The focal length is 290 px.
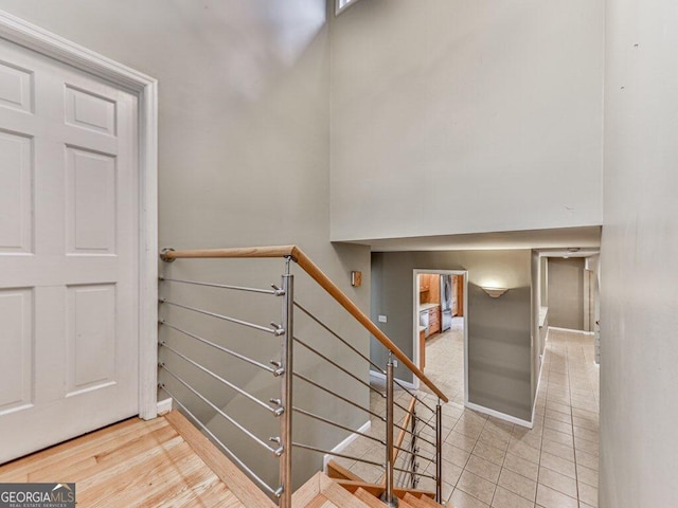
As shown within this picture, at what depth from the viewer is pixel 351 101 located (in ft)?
8.39

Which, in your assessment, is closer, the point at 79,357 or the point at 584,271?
the point at 79,357

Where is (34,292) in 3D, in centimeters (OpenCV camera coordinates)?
(-129, 16, 122)

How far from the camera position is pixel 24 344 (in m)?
1.21

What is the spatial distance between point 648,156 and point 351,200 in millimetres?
2004

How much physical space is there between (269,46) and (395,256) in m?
3.67

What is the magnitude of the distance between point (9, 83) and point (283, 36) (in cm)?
174

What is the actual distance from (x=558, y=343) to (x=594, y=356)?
1186mm

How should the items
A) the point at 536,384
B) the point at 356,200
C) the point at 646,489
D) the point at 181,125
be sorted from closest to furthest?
the point at 646,489 → the point at 181,125 → the point at 356,200 → the point at 536,384

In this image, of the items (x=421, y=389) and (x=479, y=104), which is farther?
(x=421, y=389)

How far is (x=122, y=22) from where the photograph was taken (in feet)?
4.75

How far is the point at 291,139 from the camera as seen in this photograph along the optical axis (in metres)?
2.34

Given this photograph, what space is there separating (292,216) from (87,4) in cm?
155

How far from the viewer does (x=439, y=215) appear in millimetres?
2051

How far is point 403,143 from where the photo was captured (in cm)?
223

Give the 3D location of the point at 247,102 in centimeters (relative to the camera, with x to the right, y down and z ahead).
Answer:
(-64, -107, 202)

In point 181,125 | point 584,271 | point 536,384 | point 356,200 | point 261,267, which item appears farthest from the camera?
point 584,271

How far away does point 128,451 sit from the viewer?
1253mm

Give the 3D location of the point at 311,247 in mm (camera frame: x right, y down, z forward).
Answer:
(-239, -61, 2541)

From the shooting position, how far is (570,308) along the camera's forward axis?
8.12 meters

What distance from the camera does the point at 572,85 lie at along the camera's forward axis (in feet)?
5.20

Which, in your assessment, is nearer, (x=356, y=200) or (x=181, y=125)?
(x=181, y=125)

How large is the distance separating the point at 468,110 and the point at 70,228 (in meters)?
2.34
